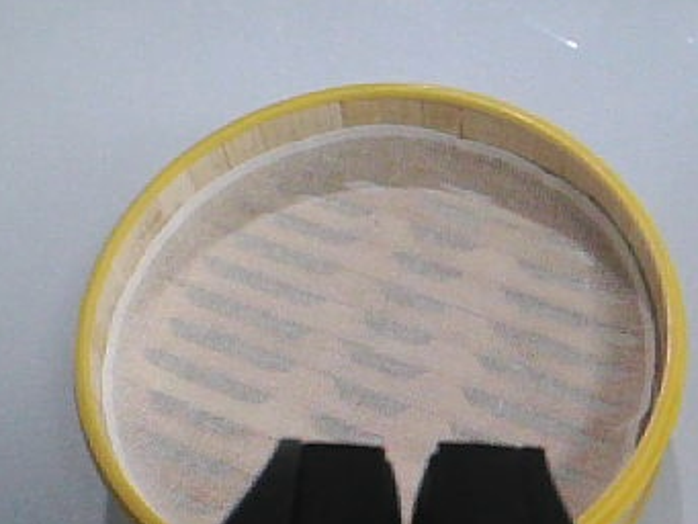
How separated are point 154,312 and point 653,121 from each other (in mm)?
251

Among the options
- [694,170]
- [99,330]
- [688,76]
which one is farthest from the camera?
[688,76]

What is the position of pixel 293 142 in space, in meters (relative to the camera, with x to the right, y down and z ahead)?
(-0.024, -0.052, 0.438)

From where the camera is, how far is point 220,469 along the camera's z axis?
1.240ft

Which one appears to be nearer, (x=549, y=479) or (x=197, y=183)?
(x=549, y=479)

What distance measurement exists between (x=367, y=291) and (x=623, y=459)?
12.6cm

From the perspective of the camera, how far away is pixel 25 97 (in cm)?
53.1

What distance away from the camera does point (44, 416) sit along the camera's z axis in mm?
428

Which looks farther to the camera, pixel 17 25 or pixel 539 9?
pixel 17 25

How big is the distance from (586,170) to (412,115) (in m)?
0.081

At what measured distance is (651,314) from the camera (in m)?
0.370

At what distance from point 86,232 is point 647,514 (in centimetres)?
28.0

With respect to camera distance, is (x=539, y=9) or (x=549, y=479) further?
(x=539, y=9)

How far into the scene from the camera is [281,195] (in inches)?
17.36

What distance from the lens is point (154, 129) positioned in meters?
0.510

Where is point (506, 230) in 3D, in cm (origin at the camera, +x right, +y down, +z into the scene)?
(6.6, -1.3, 41.9)

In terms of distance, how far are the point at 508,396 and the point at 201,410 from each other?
0.390ft

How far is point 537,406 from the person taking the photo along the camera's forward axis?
1.226 ft

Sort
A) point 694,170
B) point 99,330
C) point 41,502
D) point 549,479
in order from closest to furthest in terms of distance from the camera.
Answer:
point 549,479
point 99,330
point 41,502
point 694,170

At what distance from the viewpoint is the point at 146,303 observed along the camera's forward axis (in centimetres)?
41.3

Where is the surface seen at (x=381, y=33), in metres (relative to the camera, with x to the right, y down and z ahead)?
(0.017, -0.119, 0.530)

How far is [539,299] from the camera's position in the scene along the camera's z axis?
1.308 feet

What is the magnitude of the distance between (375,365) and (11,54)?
0.938 feet
